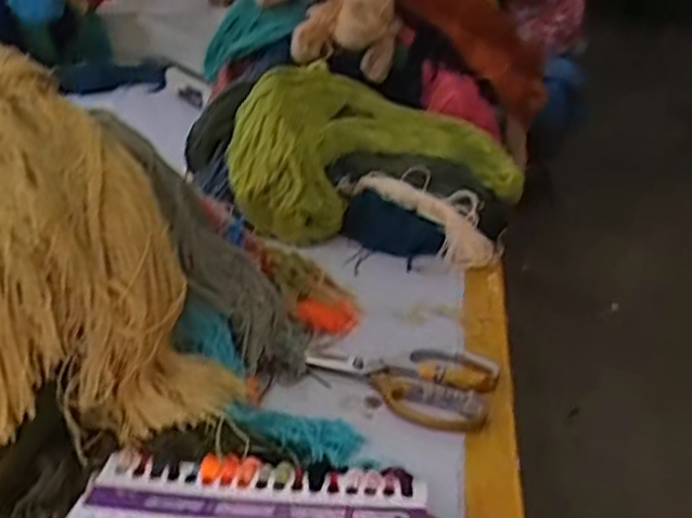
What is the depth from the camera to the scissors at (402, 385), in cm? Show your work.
Edges: (305, 360), (498, 378)
Actual span across the line of sight ≈ 18.5 cm
Apparent span = √((498 - 305)² + (378 - 360)²) = 194 px
Focal length ≈ 740 px
Depth = focal length · actual span / apparent span = 740 · 18.5 / 194 = 70.6 cm
